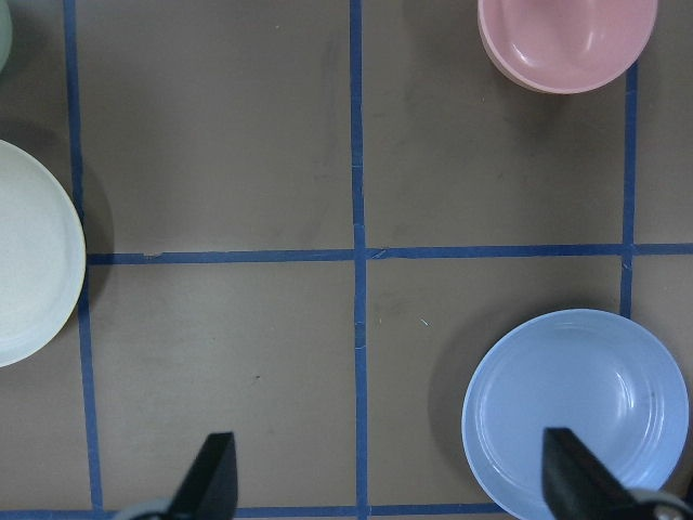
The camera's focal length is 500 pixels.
- the point at (133, 198) distance from lens: 0.443m
- farther object (the point at (199, 503) | the point at (603, 105)): The point at (603, 105)
- distance from camera to the point at (73, 65): 0.432m
